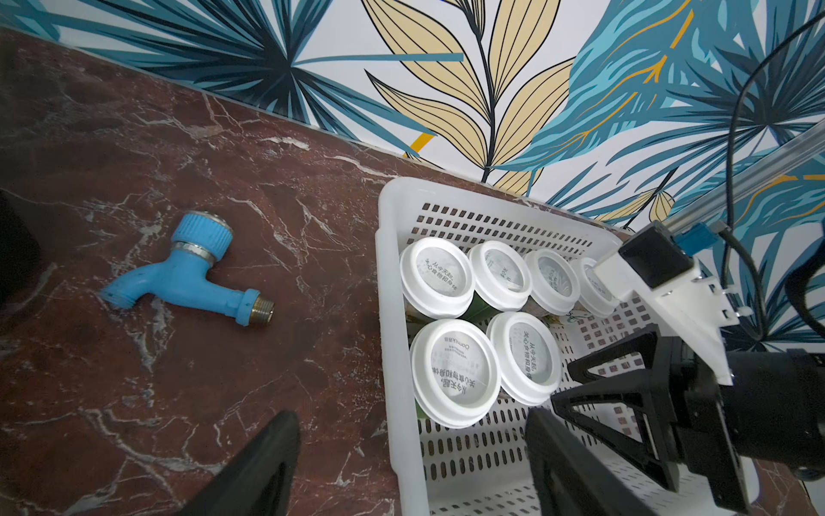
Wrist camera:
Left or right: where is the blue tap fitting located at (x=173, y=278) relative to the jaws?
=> For the blue tap fitting located at (x=173, y=278), it's left.
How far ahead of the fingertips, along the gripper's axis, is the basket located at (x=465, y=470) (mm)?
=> 84 millimetres.
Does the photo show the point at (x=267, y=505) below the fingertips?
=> Yes.
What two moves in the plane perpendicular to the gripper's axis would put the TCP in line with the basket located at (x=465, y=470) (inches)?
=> To center the basket located at (x=465, y=470) on the tool axis, the gripper moves 1.8 inches to the right and 7.1 inches down.
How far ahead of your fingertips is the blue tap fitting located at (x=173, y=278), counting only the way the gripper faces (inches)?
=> 4.9 inches more.
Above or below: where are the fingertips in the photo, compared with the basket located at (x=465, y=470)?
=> In the photo, the fingertips are above the basket located at (x=465, y=470).
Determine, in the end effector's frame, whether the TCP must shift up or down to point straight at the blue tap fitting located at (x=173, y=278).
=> To aim directly at the blue tap fitting located at (x=173, y=278), the end effector must shift, in its own frame, down.
